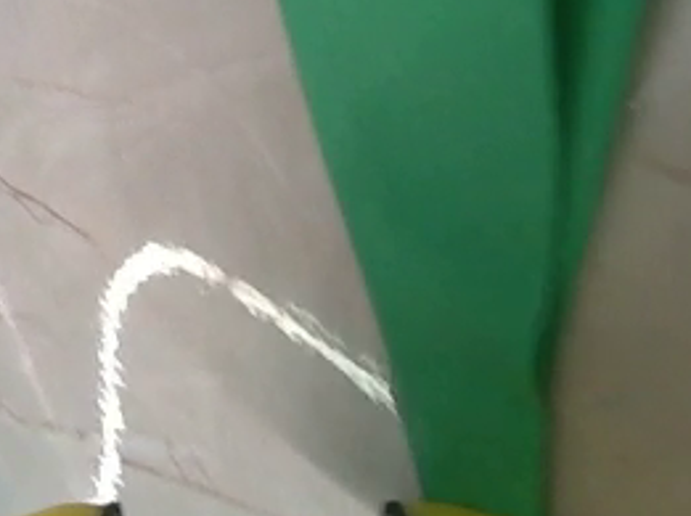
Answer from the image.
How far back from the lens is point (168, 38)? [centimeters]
about 9.5 cm
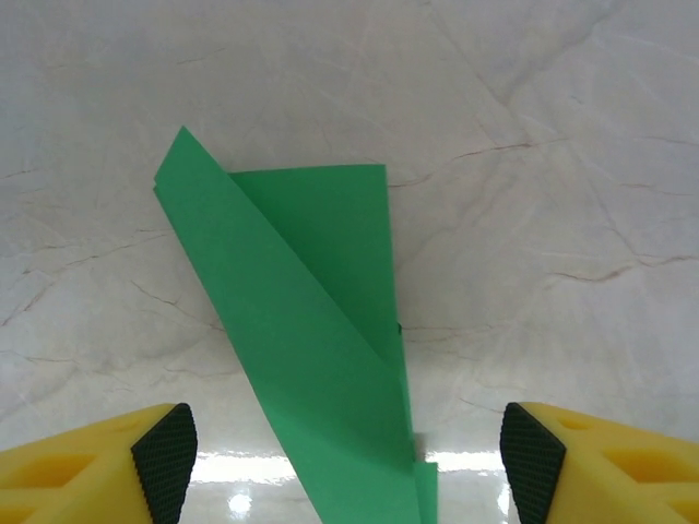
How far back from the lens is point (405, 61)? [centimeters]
about 14.3 cm
